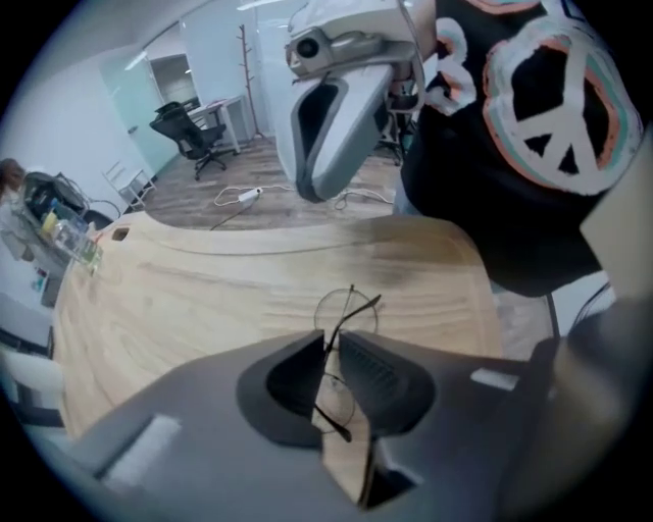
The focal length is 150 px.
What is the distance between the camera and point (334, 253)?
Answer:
approx. 0.147 m
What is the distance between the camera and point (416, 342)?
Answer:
approx. 0.108 m
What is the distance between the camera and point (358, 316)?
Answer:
approx. 0.120 m
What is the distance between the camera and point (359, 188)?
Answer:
approx. 1.420 m
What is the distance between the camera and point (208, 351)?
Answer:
approx. 0.099 m
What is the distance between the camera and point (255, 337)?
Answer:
approx. 0.108 m
